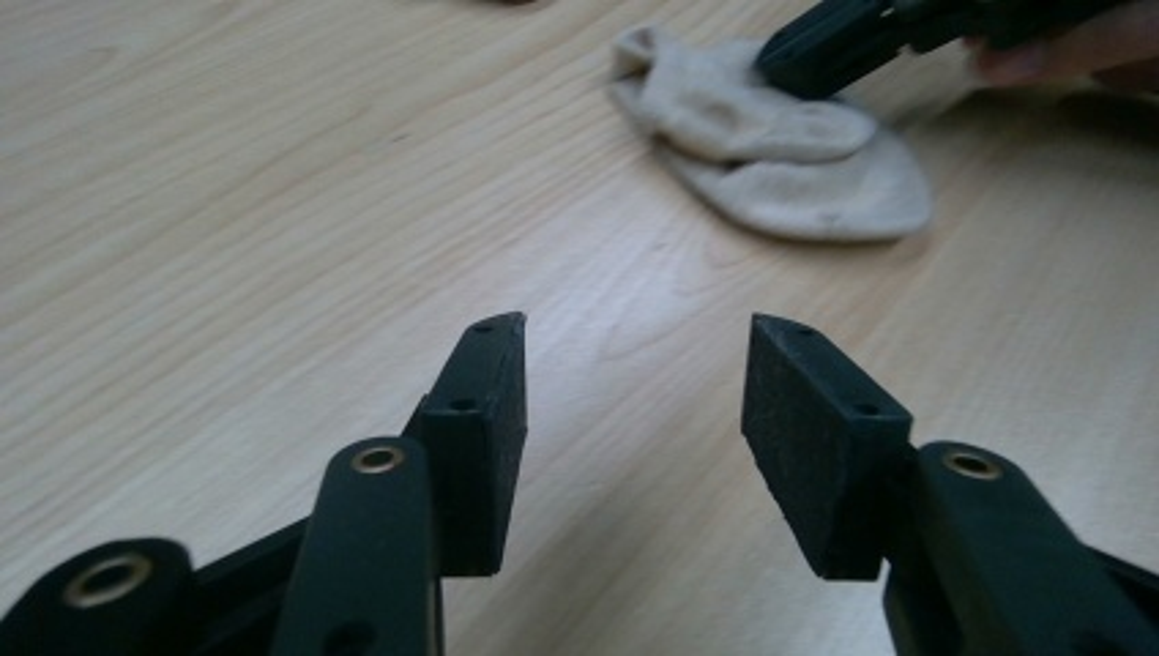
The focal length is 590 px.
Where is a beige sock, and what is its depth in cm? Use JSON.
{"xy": [791, 162], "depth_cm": 18.5}
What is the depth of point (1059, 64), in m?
0.177
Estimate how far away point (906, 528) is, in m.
0.070
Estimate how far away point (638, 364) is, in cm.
15.5
